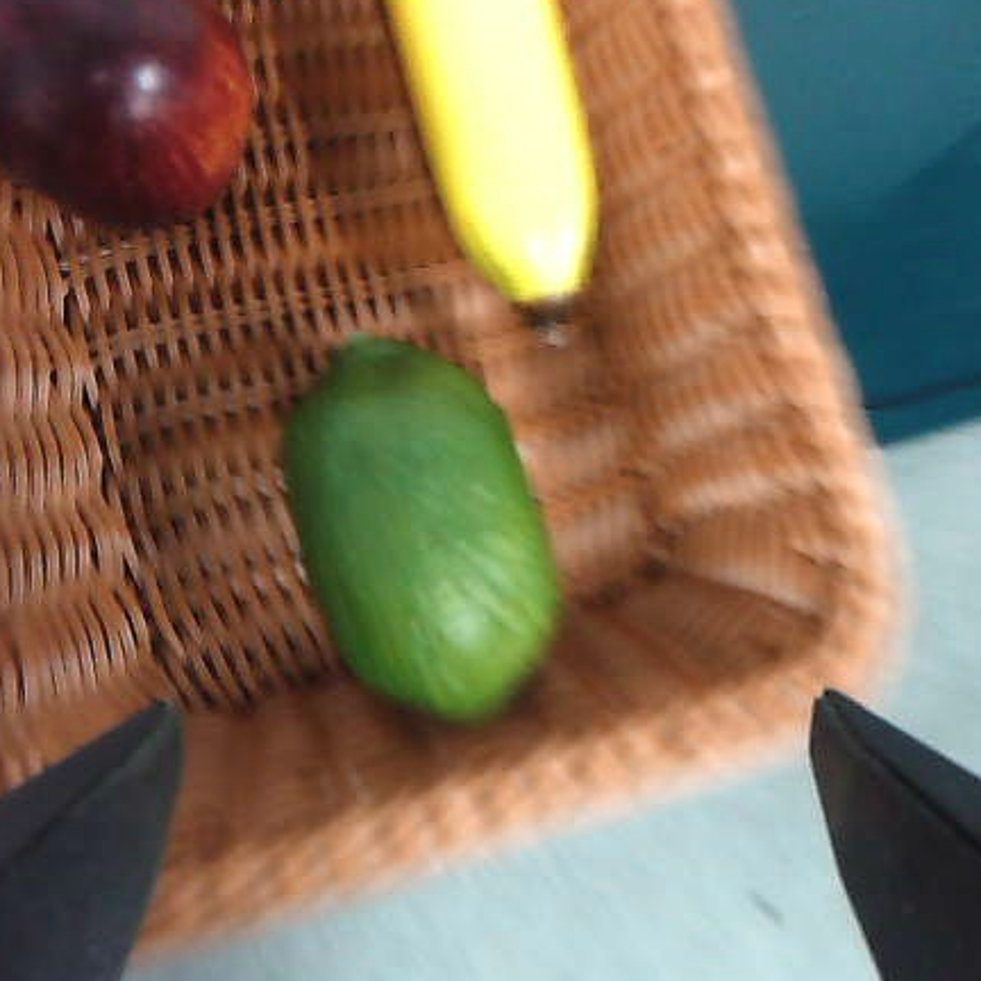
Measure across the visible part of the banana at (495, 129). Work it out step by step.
True size ≈ 3.8 cm
Edges: (425, 147), (584, 108)
Size in the image = √((584 − 425)² + (147 − 108)²) = 164 px
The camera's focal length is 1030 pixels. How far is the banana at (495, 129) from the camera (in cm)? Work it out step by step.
Depth = focal length × true size ÷ size in the image = 1030 × 3.8 ÷ 164 = 23.9 cm
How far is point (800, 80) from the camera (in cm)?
30.0
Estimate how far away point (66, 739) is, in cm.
20.9
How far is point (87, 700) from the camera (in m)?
0.220
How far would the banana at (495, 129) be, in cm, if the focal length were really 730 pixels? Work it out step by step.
Depth = focal length × true size ÷ size in the image = 730 × 3.8 ÷ 164 = 16.9 cm
